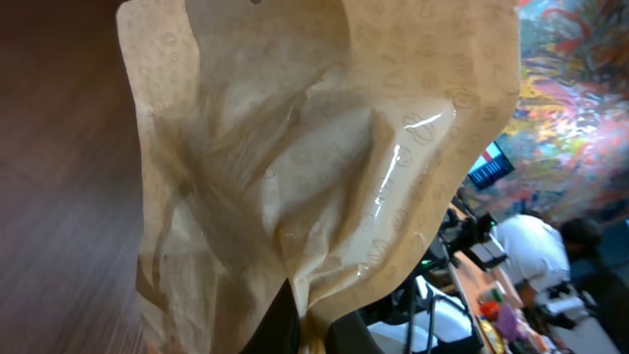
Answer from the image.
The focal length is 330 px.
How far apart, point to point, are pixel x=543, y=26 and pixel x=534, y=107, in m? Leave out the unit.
0.608

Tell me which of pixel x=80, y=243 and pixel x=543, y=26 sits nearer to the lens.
pixel x=80, y=243

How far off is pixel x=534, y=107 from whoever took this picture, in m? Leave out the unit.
2.489

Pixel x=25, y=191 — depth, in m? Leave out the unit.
0.337

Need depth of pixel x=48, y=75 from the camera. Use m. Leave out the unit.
0.426

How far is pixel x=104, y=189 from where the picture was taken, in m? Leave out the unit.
0.405

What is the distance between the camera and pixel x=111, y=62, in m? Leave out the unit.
0.525

